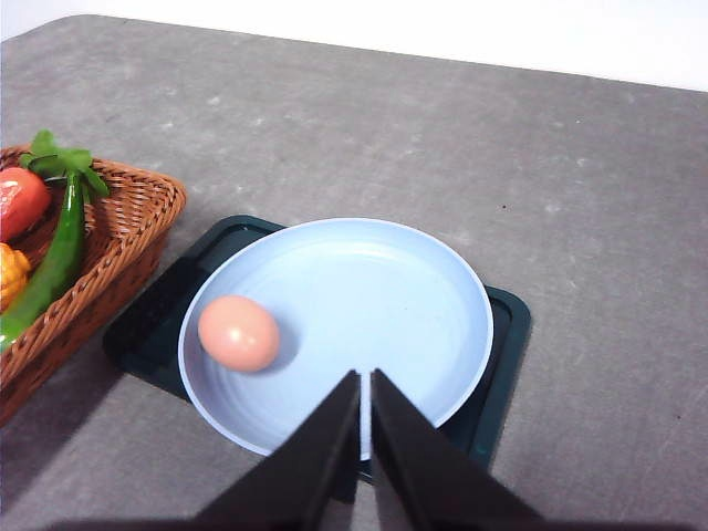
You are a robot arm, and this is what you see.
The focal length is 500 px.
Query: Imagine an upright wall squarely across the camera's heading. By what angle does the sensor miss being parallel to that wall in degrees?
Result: 45
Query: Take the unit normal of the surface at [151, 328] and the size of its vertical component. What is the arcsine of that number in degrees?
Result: 83
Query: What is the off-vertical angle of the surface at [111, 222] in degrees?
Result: 26
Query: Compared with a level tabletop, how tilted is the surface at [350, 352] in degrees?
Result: 1
